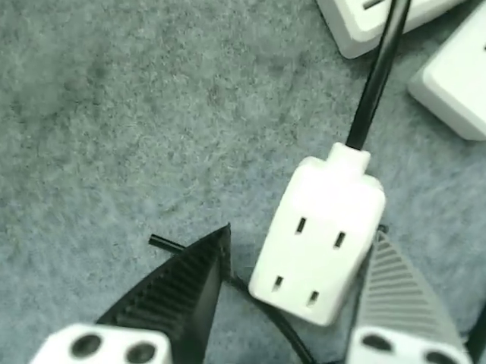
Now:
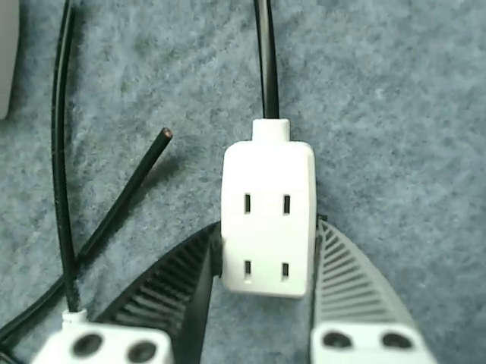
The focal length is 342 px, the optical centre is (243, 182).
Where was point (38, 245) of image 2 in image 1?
[435, 293]
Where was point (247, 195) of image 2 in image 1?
moved
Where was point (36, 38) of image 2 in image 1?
out of view
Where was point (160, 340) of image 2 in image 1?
on the gripper
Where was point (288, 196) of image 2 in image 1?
moved
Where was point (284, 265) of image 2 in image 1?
moved
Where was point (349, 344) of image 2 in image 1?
on the gripper
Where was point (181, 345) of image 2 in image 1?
on the gripper
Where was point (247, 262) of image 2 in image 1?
moved
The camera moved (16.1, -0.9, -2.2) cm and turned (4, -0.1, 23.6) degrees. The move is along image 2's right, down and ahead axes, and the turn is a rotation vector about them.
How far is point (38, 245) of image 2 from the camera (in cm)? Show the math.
Match in image 1: (435, 293)
Lens distortion: small
Corrected for the turn = (435, 293) rotated by (-4, 0.1, -23.6) degrees = (473, 231)
Parallax in x = 473 − 38 = 435 px
Pixels from centre = 473 − 243 = 230 px
Depth = (focal length × move right − pixels from centre × move ahead) ÷ parallax = (342 × 16.1 − 230 × (-2.2)) ÷ 435 = (5506.2 − (-506)) ÷ 435 = 6012.2 ÷ 435 = 13.8 cm
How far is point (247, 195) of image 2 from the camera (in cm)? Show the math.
Match in image 1: it moved, so can't triangulate
Depth ≈ 10.6 cm
